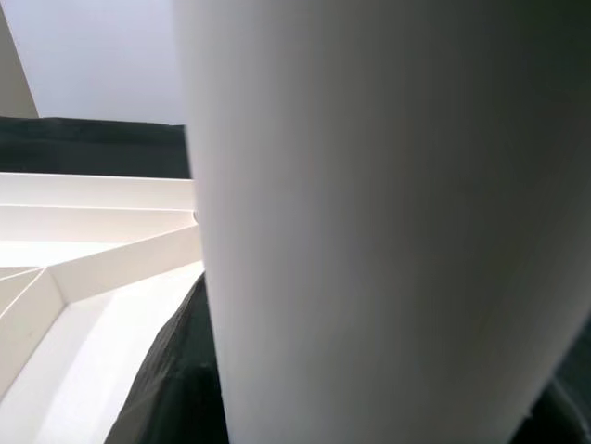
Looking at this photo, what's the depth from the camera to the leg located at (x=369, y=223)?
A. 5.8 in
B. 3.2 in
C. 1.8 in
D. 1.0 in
C
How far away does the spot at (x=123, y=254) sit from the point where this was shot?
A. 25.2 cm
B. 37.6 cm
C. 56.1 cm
A
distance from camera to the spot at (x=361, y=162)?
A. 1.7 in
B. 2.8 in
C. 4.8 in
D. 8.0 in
A
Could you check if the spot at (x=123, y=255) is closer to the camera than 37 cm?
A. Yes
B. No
A
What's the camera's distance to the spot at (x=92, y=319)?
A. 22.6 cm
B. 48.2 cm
A
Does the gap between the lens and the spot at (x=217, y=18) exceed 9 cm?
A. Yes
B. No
B
